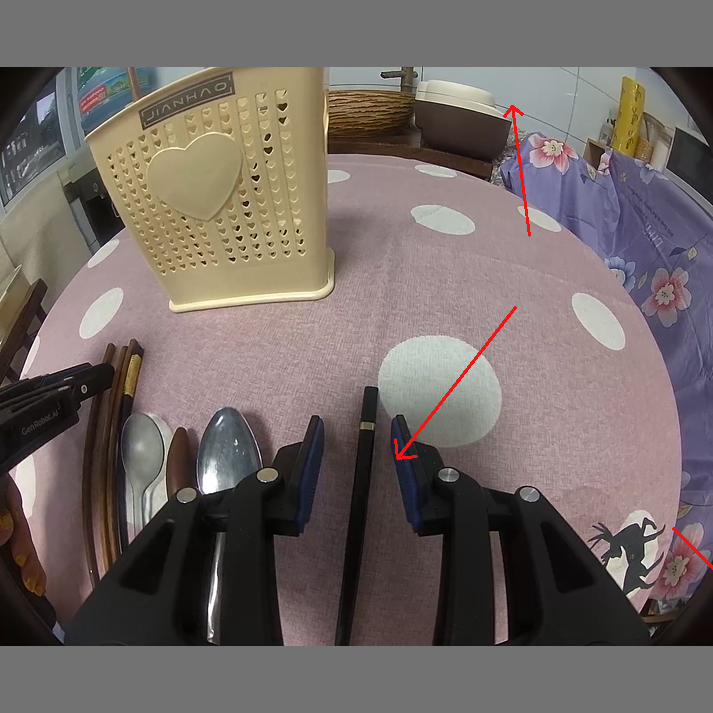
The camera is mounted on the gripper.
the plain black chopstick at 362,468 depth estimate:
4.6 in
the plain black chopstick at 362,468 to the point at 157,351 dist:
6.4 in
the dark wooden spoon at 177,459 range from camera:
4.2 in
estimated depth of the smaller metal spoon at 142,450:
4.2 in
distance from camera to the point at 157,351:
6.3 in
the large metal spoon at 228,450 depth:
4.1 in
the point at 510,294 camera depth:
7.5 in
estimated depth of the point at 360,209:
10.4 in
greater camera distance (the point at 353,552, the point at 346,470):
The point at 346,470
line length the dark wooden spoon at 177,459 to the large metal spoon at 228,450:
1.4 in
